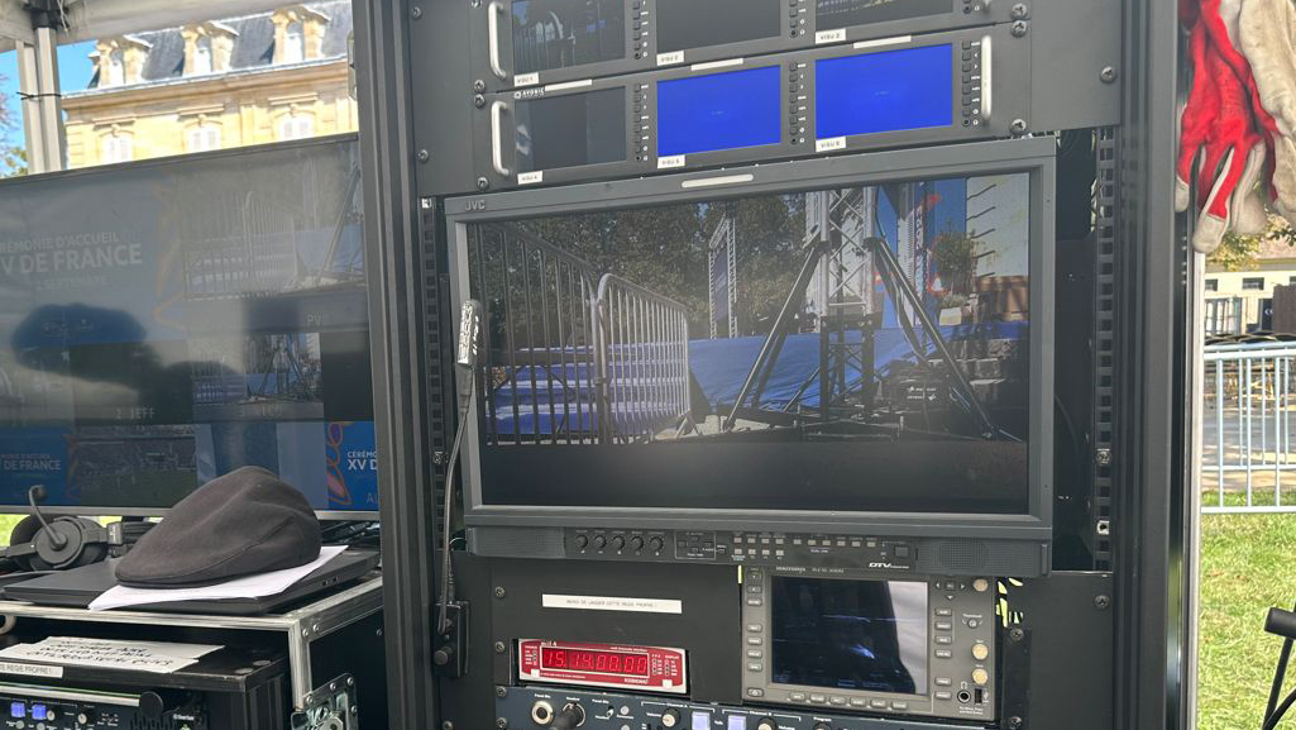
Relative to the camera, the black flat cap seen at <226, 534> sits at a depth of 147cm.
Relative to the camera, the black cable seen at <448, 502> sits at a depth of 135cm.
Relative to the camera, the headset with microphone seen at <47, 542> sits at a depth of 168cm.
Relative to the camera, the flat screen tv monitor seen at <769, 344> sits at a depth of 123cm.
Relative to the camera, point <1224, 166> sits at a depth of 112cm.
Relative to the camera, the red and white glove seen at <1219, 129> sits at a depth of 112cm.
